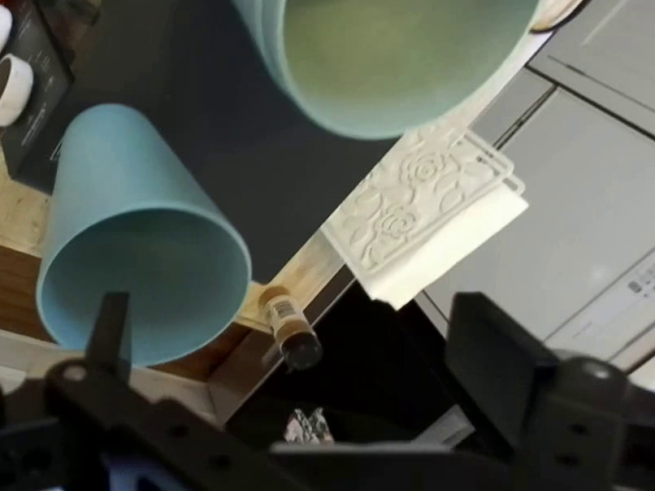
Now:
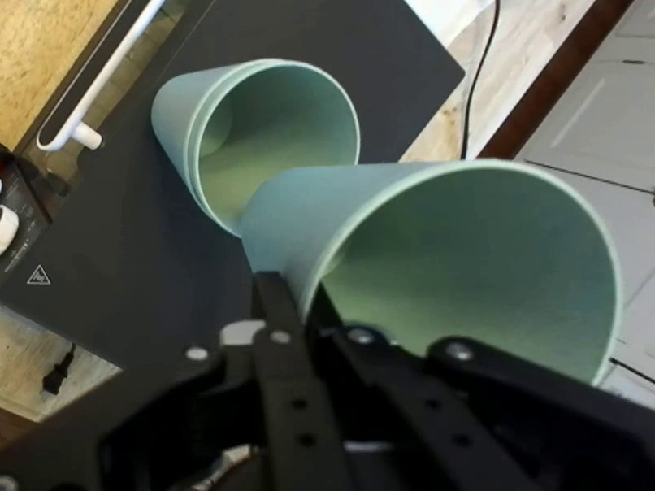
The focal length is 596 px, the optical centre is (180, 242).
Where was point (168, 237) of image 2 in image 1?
[226, 93]
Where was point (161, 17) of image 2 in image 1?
out of view
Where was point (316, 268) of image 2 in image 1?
moved
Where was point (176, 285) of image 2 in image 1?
[236, 153]
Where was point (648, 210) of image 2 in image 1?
out of view
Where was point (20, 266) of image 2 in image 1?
[40, 138]
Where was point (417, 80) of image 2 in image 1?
out of view
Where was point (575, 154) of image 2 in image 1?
out of view
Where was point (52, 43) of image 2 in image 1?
out of view
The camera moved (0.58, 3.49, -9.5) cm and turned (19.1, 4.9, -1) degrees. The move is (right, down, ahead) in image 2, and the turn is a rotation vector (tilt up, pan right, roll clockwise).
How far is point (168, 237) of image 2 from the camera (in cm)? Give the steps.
In image 1: (226, 93)
Lens distortion: small
With the camera's turn undone = (226, 93) rotated by (-19.1, -4.9, 1) degrees = (175, 295)
Disparity in y = 295 − 237 = 58 px
Pixels from centre = 295 − 242 = 53 px
Depth = (focal length × move down − pixels from centre × move ahead) / disparity = (596 × 3.49 − 53 × (-9.5)) / 58 = (2080.04 − (-503.5)) / 58 = 2583.54 / 58 = 44.5 cm
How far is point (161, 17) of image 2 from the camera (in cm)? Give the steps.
In image 1: out of view, so can't triangulate
Estimated depth ≈ 43.1 cm
